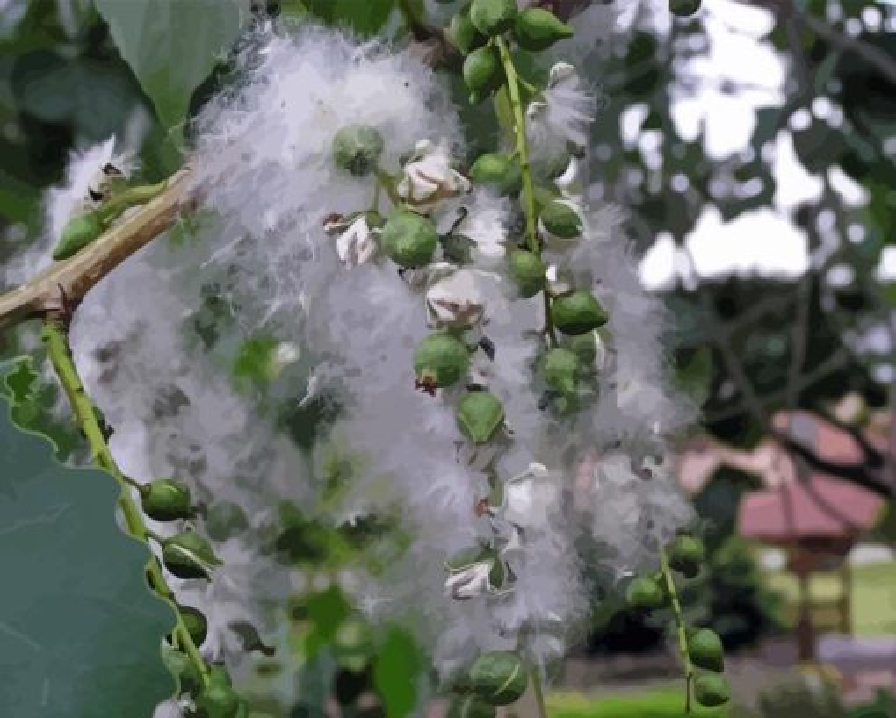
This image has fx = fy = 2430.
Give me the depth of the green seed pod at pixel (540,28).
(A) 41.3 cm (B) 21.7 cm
A
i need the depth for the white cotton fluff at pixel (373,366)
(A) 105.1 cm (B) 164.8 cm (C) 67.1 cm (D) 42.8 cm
D
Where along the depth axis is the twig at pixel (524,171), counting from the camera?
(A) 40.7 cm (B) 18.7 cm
A
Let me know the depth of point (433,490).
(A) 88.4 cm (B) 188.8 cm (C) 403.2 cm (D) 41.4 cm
D
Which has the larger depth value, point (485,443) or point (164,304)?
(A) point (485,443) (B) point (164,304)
B
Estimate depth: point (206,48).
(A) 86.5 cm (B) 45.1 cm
B
